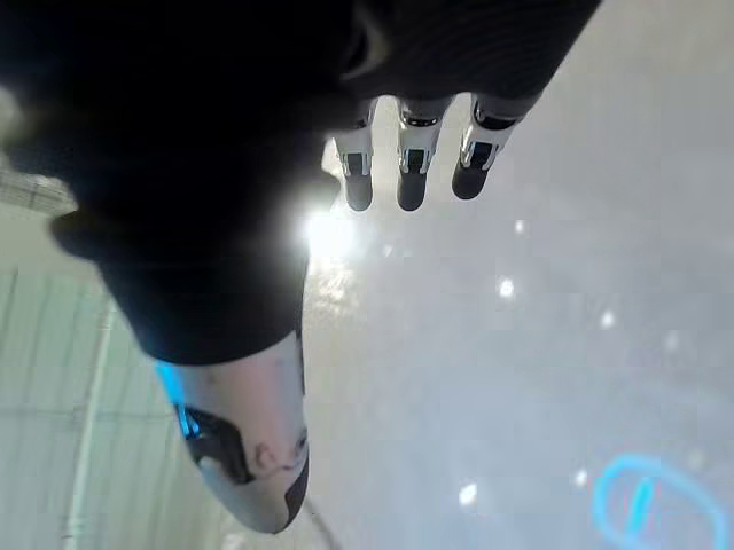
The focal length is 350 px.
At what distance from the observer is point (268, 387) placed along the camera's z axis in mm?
84

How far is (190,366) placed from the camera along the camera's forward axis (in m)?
0.073

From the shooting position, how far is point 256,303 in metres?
0.066

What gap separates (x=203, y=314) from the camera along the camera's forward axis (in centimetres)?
6.4

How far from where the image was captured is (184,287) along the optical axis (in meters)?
0.060

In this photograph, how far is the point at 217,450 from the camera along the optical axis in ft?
0.292

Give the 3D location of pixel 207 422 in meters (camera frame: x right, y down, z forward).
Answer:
(-0.037, 0.033, 0.084)

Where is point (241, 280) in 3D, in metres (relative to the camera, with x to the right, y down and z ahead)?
(-0.021, -0.001, 0.062)

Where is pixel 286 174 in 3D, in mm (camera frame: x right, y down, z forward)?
(-12, -19, 57)

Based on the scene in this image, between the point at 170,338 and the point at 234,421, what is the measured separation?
29mm

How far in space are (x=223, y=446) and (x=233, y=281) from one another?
51 millimetres

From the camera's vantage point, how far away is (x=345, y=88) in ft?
0.181

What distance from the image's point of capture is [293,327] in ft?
0.269

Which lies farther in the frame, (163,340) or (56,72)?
(163,340)

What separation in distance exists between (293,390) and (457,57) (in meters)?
0.081

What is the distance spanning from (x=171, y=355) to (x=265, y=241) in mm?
33

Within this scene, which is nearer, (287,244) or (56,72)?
(56,72)

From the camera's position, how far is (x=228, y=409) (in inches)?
3.24

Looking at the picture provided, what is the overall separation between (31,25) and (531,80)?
0.250 feet

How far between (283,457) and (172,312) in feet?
0.186
